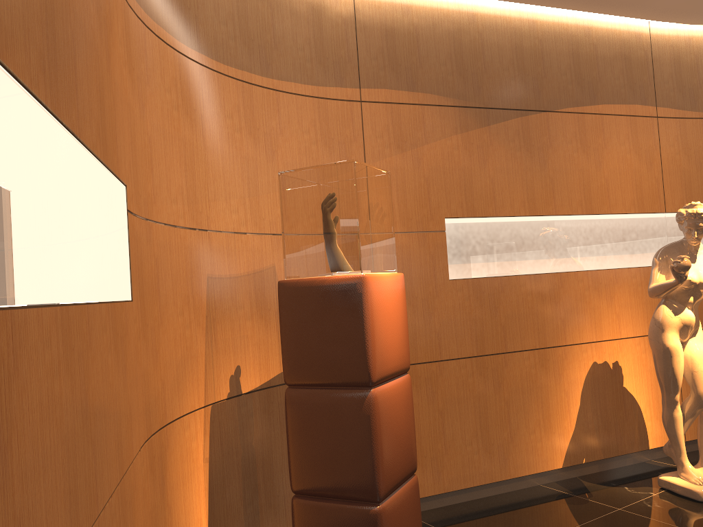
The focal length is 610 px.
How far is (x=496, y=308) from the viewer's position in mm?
4075

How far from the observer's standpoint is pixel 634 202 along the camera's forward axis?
15.0 ft

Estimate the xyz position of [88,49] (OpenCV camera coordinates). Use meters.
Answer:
(-0.72, -0.59, 1.66)

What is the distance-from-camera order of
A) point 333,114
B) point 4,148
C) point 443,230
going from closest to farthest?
1. point 4,148
2. point 333,114
3. point 443,230

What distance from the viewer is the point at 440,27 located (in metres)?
4.05

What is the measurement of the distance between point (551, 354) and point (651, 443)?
1.12m

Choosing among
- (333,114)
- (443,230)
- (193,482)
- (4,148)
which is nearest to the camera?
(4,148)

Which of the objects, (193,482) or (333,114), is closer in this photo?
(193,482)

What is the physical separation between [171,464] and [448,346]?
6.54 ft

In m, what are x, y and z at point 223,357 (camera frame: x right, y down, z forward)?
(-0.63, 0.46, 3.00)

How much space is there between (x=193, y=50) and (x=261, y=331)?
4.82 feet

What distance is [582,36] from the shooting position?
4490mm

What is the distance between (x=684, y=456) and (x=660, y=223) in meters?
1.75

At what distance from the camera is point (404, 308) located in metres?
2.94

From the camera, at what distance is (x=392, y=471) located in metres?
2.66

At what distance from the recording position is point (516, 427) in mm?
4080

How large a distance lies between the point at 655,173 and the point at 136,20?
391 centimetres

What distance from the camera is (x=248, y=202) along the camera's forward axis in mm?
3268

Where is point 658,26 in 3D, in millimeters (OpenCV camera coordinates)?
(2404, -1860, 4775)

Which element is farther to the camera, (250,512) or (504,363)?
(504,363)

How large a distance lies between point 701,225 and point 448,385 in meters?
1.86

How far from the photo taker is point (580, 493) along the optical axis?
3.97m
